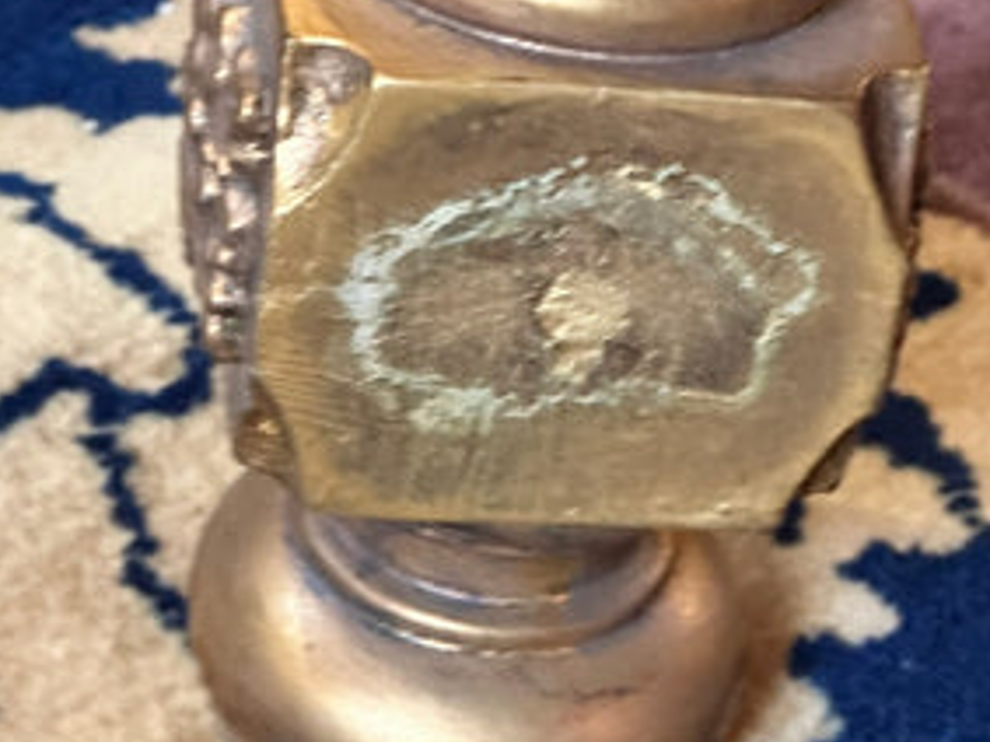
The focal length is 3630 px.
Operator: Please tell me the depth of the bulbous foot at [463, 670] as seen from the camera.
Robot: 39.7 cm
